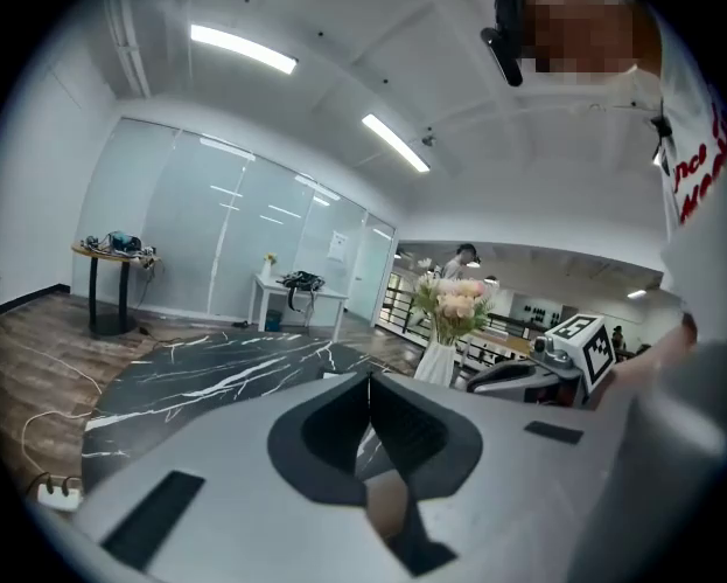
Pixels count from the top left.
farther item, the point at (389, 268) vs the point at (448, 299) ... the point at (389, 268)
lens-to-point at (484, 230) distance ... 2.51 meters
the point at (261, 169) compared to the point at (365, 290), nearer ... the point at (261, 169)
